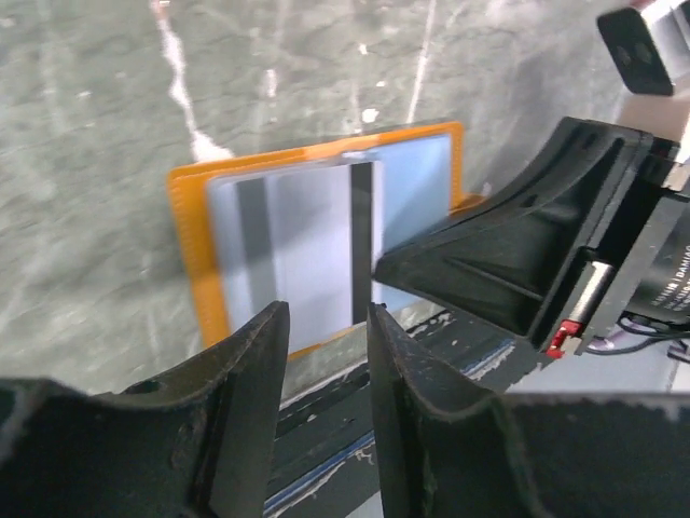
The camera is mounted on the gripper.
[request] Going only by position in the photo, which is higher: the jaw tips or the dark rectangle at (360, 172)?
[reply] the dark rectangle at (360, 172)
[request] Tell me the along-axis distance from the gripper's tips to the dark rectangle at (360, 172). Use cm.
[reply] 7.5 cm
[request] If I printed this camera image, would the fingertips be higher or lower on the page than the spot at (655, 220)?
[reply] lower
